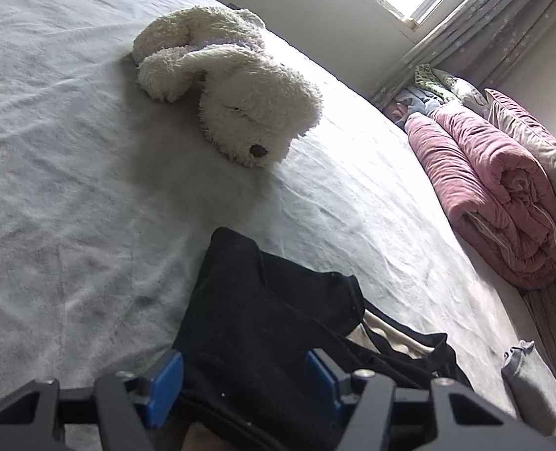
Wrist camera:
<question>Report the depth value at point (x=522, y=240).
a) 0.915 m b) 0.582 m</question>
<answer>a</answer>
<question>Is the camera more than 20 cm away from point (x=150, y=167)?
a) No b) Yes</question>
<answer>b</answer>
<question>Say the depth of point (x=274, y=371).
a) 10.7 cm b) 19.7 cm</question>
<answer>b</answer>
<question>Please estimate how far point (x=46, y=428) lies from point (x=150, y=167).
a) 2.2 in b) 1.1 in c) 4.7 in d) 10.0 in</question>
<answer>d</answer>
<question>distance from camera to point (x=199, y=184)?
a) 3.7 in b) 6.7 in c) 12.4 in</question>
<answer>c</answer>
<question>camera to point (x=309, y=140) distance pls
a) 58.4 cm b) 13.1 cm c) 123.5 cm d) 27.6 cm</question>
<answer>a</answer>
